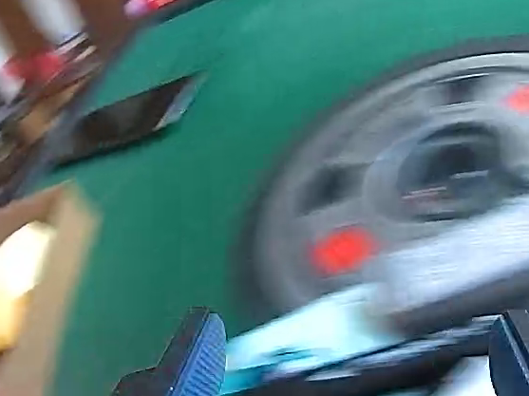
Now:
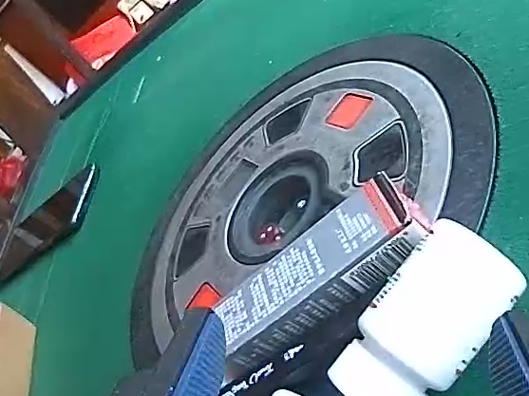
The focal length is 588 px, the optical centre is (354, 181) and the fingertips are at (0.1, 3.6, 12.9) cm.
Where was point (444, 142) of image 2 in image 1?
out of view
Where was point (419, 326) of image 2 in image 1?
out of view
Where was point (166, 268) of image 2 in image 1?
[287, 200]
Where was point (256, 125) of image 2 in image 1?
[420, 84]
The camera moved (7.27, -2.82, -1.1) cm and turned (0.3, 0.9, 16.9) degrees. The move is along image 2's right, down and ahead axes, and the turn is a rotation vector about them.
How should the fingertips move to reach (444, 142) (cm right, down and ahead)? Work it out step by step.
Match in image 1: out of view, so can't triangulate
Estimated depth ≈ 24.3 cm
Right of the camera = (x − centre x) × depth ÷ focal length = (444 − 354) × 24.3 ÷ 588 = 3.7 cm
Down from the camera = (y − centre y) × depth ÷ focal length = (142 − 181) × 24.3 ÷ 588 = -1.6 cm
From the fingertips = (right, down, depth) − fingertips = (3.7, -1.6, 24.3) − (0.1, 3.6, 12.9) = (3.6, -5.2, 11.4) cm
Would closing now pinch that exact spot? no
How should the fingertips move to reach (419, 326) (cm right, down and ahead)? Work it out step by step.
Match in image 1: out of view, so can't triangulate
Estimated depth ≈ 16.0 cm
Right of the camera = (x − centre x) × depth ÷ focal length = (419 − 354) × 16.0 ÷ 588 = 1.8 cm
Down from the camera = (y − centre y) × depth ÷ focal length = (326 − 181) × 16.0 ÷ 588 = 3.9 cm
From the fingertips = (right, down, depth) − fingertips = (1.8, 3.9, 16.0) − (0.1, 3.6, 12.9) = (1.7, 0.3, 3.1) cm
Would closing now pinch that exact spot? no
